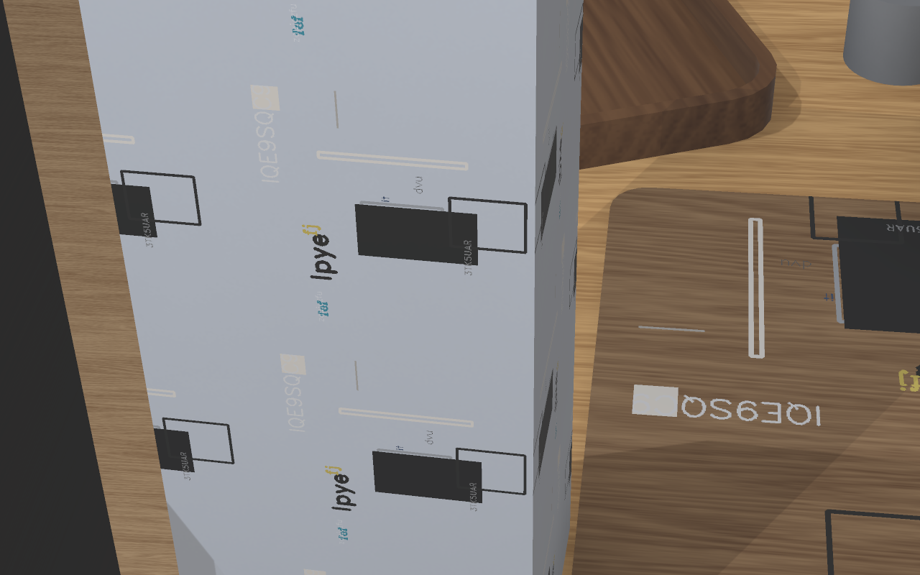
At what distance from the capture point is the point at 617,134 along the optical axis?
1.865 feet

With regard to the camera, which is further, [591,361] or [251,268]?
[591,361]

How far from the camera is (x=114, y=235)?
6.670ft

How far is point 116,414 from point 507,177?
1543 millimetres

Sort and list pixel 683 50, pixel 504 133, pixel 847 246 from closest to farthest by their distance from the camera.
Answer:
1. pixel 504 133
2. pixel 847 246
3. pixel 683 50

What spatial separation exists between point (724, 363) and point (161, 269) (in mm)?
219

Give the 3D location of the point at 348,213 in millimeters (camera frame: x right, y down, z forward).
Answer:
(-19, -13, 303)

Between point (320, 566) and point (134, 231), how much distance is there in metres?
0.088

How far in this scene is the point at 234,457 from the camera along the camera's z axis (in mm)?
345

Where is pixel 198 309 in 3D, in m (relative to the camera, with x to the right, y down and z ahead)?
(-0.048, 0.004, 0.322)

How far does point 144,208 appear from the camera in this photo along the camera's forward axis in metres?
0.310

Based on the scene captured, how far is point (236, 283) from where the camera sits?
31.7 cm

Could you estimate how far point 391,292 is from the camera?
31.2 centimetres

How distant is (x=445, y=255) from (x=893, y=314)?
242mm

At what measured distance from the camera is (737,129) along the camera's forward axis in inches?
22.88

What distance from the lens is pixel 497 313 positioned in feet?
1.019

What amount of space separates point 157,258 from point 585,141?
27.1cm

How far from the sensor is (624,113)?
22.34 inches

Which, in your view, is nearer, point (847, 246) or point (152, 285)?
point (152, 285)

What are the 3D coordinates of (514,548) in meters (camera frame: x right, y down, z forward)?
(0.011, 0.052, 0.347)

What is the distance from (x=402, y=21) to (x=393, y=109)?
17 millimetres

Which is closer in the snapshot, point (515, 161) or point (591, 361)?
point (515, 161)

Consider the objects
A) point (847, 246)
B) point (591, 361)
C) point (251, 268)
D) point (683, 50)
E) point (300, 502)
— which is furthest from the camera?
point (683, 50)
